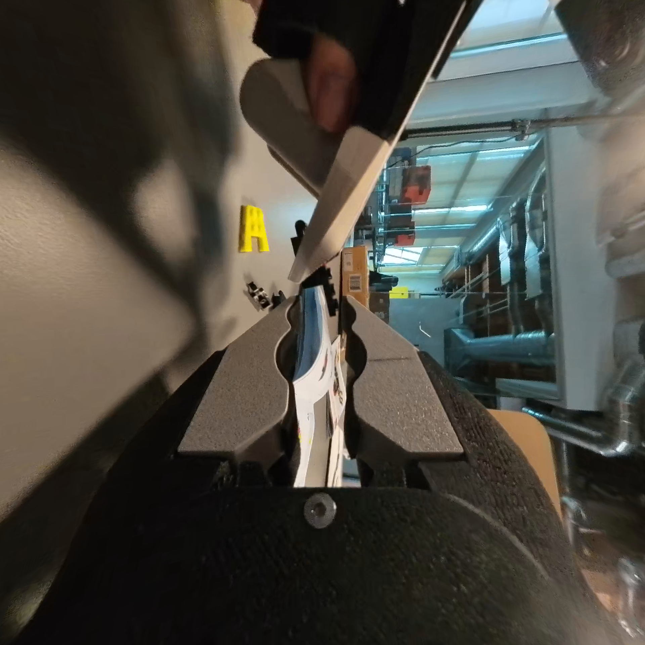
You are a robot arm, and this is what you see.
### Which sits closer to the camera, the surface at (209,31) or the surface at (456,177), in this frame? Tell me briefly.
The surface at (209,31) is nearer.

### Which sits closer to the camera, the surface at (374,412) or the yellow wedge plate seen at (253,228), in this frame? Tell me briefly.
The surface at (374,412) is nearer.

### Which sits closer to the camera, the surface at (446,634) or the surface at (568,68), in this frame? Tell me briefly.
The surface at (446,634) is nearer.

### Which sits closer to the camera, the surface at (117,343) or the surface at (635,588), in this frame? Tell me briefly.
The surface at (117,343) is nearer.

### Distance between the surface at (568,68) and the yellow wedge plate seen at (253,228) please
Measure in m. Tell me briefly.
They're about 4.115 meters apart.

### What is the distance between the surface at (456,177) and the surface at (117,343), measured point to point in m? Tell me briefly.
It's about 5.445 meters.

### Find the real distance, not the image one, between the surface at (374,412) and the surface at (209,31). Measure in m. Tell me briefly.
My estimate is 0.166 meters.

